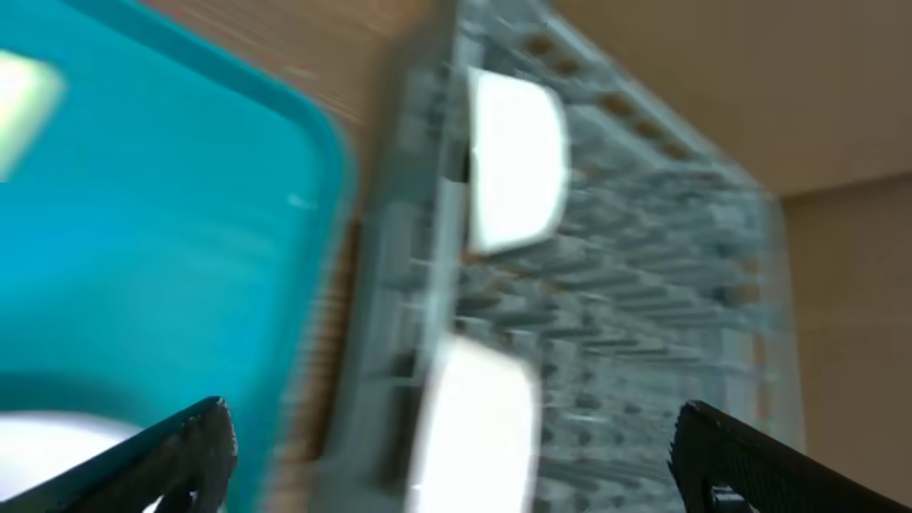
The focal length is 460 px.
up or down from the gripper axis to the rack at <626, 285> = down
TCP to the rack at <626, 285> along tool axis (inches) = 13
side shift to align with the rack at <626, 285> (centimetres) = 17 right
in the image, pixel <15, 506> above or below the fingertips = below
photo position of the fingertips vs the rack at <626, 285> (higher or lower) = lower
